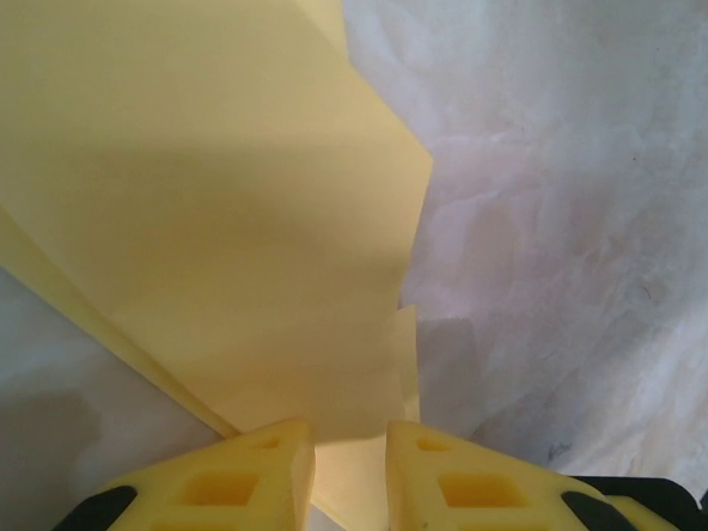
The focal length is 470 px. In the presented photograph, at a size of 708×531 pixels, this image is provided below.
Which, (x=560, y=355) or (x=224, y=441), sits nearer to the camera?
(x=224, y=441)

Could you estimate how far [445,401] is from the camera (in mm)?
118

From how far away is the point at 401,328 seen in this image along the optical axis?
0.101 m

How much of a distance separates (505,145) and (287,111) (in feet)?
0.182

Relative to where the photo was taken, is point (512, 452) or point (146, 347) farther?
point (512, 452)

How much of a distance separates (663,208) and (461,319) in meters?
0.100

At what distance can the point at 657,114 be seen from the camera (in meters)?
0.144

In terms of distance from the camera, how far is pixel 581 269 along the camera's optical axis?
0.140 m

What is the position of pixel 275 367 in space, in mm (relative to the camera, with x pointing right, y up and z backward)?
(-14, -19, -85)

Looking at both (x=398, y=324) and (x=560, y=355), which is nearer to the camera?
(x=398, y=324)

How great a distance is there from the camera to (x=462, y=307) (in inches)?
4.43

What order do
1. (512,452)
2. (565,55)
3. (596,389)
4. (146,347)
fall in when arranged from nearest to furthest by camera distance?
(146,347)
(565,55)
(512,452)
(596,389)

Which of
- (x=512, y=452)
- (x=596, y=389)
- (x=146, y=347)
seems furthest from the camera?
(x=596, y=389)

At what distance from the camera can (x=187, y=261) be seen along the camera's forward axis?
7.1 cm

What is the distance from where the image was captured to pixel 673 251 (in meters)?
0.177

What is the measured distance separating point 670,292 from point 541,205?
0.103 metres

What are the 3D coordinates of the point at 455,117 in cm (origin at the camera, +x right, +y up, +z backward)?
(2.1, 3.0, -9.6)

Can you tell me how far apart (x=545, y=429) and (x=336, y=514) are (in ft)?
0.269

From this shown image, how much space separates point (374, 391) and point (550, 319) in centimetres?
6.5

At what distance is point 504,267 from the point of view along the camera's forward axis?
0.118 meters

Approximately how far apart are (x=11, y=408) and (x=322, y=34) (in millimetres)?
71

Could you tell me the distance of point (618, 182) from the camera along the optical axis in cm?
14.1

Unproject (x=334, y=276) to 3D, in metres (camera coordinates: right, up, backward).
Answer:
(-0.004, -0.002, -0.088)
